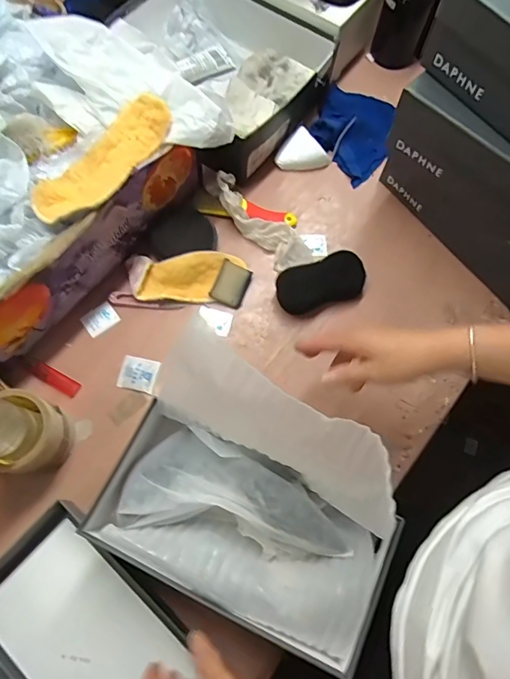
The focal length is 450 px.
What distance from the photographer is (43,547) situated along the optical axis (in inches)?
20.59

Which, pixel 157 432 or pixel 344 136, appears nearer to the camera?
pixel 157 432

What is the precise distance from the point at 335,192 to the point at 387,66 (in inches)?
11.47

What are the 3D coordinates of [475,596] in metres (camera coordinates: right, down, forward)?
(0.149, 0.174, 0.303)

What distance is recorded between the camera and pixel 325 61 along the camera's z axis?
0.71 meters

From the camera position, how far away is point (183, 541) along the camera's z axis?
47.1 centimetres

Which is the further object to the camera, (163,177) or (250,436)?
(163,177)

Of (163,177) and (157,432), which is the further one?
(163,177)

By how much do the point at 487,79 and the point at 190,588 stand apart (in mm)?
613

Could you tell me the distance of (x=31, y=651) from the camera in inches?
19.12

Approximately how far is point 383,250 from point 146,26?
0.52 m

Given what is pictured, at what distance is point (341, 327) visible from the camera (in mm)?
627

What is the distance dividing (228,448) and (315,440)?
0.14m

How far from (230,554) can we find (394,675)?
180 millimetres

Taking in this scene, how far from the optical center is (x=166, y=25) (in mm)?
731

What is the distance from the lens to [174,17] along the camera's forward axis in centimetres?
73.0

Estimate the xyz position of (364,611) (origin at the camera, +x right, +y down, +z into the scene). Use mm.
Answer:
(110, 271, 448)

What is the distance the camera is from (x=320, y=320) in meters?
0.63

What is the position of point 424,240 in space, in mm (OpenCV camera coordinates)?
(259, -151, 687)

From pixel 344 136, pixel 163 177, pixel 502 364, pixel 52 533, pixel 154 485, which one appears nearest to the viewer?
pixel 502 364

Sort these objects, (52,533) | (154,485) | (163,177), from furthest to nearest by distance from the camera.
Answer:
1. (163,177)
2. (52,533)
3. (154,485)

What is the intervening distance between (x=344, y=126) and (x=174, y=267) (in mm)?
358

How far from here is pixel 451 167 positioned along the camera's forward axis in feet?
1.83
